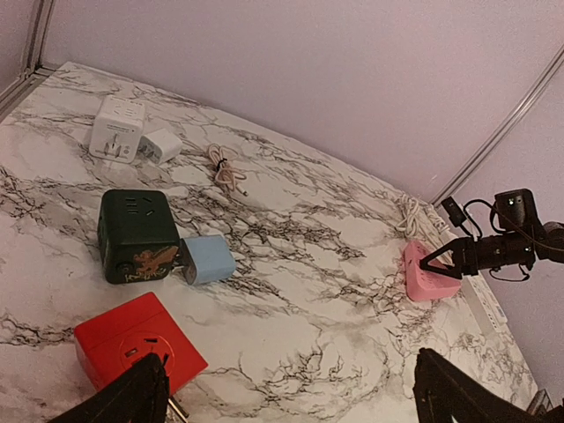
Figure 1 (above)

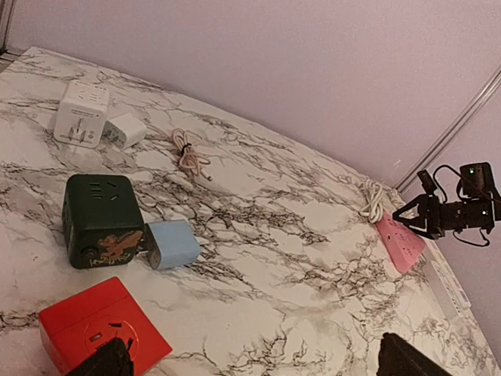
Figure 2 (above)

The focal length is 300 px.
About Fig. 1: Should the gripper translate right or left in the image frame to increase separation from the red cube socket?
right
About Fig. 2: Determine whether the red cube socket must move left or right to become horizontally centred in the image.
right
